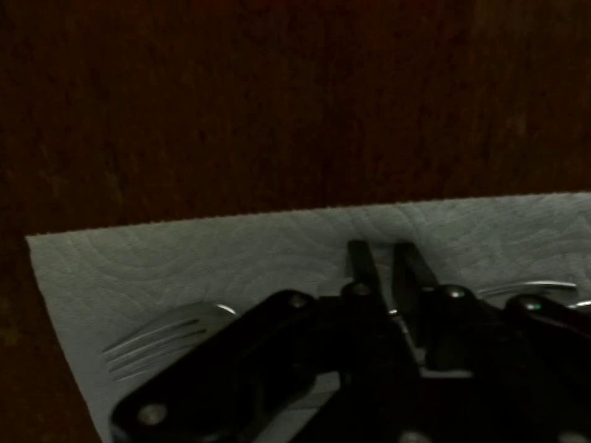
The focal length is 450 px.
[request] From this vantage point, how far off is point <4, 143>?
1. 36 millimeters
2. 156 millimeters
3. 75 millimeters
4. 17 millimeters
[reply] 2
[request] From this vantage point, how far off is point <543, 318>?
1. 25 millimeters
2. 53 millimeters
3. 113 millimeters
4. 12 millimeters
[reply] 3
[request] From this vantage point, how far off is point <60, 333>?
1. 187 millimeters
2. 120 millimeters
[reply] 1
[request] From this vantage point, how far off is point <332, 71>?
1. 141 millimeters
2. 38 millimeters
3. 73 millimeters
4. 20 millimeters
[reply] 1
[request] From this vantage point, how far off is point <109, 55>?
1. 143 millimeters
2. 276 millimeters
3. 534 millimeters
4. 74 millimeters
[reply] 1
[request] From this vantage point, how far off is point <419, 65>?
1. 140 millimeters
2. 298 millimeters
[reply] 1
